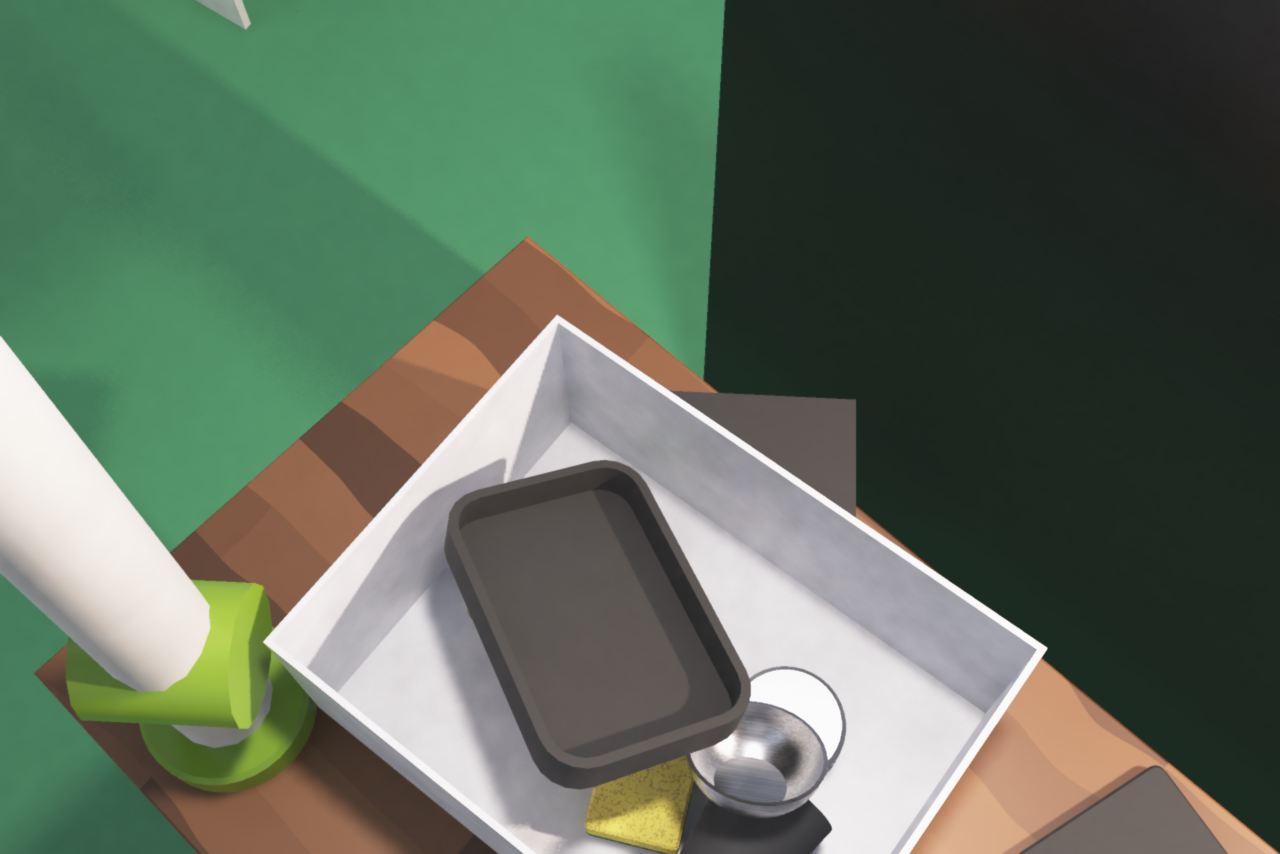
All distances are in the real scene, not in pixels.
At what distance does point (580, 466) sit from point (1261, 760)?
36.85 inches

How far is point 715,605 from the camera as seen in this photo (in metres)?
1.127

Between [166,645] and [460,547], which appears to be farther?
[460,547]

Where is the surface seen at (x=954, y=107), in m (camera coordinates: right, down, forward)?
(0.248, -0.252, 1.165)

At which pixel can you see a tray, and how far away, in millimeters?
(594, 623), 998 millimeters

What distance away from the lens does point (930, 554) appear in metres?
1.826

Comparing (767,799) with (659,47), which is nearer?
(767,799)

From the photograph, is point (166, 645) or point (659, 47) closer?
point (166, 645)

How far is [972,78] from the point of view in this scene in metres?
1.124

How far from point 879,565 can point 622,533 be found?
0.182 meters

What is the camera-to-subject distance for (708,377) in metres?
1.947

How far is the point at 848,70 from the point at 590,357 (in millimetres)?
371

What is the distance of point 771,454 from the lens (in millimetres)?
1183

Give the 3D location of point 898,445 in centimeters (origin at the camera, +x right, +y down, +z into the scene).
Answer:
(29.3, 2.1, 167.3)

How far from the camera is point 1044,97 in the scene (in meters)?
1.080

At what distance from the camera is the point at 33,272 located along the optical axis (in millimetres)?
2307

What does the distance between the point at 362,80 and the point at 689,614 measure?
1678mm

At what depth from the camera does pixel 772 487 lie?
101.9cm
